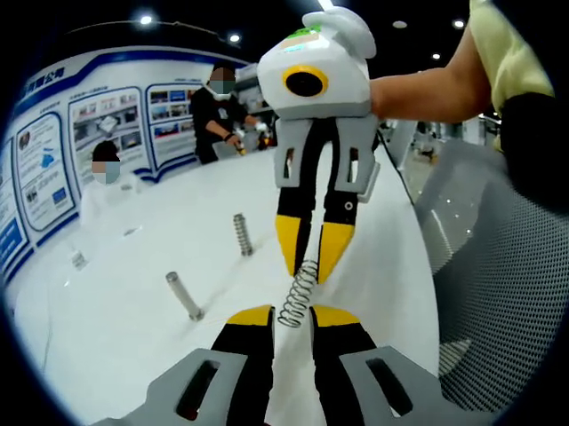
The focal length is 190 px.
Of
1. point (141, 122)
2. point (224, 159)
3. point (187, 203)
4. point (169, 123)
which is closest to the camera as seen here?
point (187, 203)

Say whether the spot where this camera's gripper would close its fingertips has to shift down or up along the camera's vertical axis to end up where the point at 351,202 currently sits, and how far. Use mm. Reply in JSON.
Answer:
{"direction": "up", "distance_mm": 69}

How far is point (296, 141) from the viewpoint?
14.2cm

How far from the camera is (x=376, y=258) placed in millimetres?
214

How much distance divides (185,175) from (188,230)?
31.12 inches

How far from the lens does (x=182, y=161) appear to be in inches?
84.48

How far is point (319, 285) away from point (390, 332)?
9.1 cm

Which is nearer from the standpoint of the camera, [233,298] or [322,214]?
[233,298]

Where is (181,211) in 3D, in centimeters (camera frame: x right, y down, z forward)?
(-27.4, -1.6, 43.1)

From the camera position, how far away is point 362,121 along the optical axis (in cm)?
11.9

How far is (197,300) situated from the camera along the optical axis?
0.590ft

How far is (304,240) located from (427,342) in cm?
14.7

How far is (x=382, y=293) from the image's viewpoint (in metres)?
0.166

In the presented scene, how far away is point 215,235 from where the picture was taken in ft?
1.007

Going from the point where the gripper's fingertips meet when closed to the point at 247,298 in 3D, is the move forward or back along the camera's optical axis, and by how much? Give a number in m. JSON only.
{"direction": "forward", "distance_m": 0.067}

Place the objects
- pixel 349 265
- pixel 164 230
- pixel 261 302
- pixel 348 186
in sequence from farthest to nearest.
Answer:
pixel 164 230 > pixel 349 265 > pixel 261 302 > pixel 348 186

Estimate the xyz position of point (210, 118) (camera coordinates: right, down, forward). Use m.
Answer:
(-0.594, -0.758, 1.208)

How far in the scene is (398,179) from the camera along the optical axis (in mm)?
491

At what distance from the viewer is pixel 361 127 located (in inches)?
4.72

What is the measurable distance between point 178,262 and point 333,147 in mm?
259

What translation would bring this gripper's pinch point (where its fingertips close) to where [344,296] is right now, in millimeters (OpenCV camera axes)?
(53, 21, 56)

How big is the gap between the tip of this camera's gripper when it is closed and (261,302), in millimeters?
74

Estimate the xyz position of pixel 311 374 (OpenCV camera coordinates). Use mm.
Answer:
(18, 119, 105)

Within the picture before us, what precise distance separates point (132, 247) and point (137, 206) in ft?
1.242

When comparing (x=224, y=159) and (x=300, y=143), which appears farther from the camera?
(x=224, y=159)

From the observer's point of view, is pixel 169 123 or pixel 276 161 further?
pixel 169 123

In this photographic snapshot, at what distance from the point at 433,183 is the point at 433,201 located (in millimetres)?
37
